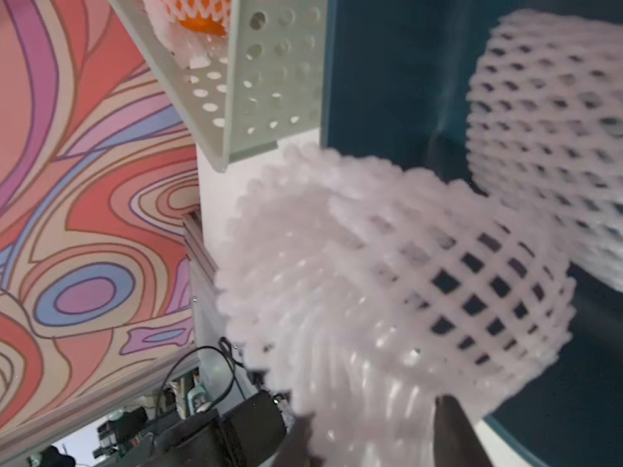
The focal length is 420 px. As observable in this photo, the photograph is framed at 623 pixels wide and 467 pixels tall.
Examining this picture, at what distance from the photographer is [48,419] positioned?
780 millimetres

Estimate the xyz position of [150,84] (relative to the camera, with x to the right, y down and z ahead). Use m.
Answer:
(-0.197, -0.177, 0.558)

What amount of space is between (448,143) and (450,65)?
3.6cm

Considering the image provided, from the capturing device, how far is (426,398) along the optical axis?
0.326 feet

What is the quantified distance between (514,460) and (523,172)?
0.596ft

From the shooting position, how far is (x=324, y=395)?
0.10m

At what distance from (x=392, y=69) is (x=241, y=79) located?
3.24 inches

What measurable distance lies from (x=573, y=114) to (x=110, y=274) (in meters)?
0.68

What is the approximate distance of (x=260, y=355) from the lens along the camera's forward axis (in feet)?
0.39

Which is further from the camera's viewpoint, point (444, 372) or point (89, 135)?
point (89, 135)

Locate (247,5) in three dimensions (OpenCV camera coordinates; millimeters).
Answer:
(-29, -101, 197)

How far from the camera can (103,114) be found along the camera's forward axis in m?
0.55

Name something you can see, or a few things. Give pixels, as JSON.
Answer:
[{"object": "foam net", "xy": [389, 274]}]

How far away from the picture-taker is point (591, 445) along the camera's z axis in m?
0.12

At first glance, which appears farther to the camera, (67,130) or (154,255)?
(154,255)

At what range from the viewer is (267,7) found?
0.20 meters

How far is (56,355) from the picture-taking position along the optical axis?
2.357ft
